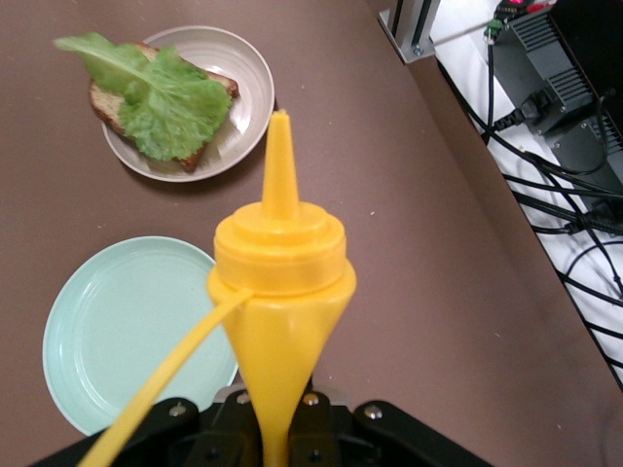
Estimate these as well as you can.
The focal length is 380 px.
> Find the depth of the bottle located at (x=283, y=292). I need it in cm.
approximately 10.6 centimetres
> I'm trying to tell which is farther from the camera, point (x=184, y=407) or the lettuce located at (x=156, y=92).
the lettuce located at (x=156, y=92)
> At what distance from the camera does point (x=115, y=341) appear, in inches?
approximately 15.0 inches
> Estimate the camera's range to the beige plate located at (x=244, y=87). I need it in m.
approximately 0.446 metres
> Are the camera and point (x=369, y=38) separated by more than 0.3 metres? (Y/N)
Y
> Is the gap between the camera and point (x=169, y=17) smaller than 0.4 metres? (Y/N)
N
